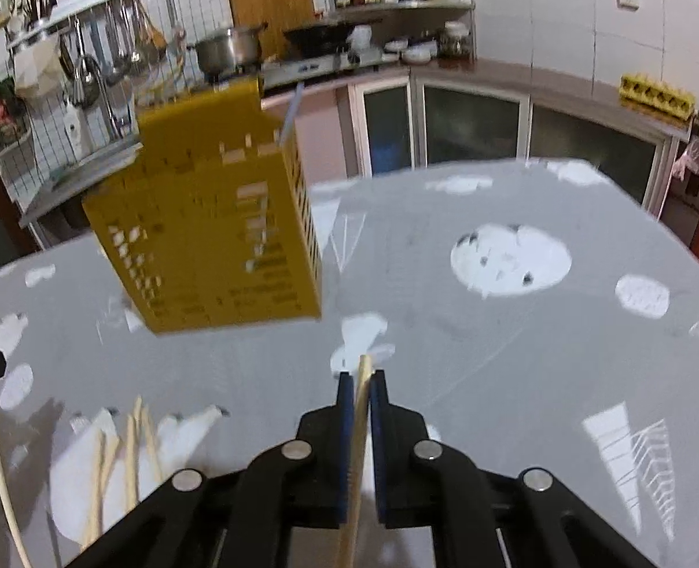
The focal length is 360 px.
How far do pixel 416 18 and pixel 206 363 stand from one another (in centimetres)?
208.6

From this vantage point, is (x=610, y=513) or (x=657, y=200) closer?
(x=610, y=513)

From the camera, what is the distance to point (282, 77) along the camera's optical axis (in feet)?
3.539

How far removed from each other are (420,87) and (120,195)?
4.690 feet

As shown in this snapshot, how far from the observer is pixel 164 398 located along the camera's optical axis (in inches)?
8.78

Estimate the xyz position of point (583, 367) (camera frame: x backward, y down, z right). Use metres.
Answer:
(-0.196, 0.055, 0.155)

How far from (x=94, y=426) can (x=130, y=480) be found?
69 millimetres

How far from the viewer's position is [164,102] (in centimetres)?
119.6

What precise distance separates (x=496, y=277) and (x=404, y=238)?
93 millimetres

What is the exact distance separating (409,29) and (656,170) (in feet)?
5.116

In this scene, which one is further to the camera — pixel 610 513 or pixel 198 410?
pixel 198 410

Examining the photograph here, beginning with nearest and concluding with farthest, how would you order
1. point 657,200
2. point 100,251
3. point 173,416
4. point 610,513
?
1. point 610,513
2. point 173,416
3. point 100,251
4. point 657,200

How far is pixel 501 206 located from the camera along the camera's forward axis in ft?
1.140

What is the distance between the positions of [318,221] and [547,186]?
27.8 cm

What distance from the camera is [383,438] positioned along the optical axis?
8.6cm

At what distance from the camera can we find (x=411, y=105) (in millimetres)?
1399

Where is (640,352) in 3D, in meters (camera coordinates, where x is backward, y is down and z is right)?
(-0.191, 0.049, 0.210)

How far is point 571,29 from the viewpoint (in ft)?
3.466

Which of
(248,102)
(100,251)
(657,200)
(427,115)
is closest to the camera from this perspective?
(248,102)

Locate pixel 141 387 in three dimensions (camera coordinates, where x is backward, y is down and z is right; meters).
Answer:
(-0.232, 0.078, -0.160)

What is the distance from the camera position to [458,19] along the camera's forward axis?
144.8 cm

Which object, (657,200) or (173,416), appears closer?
(173,416)

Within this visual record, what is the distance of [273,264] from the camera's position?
238 millimetres
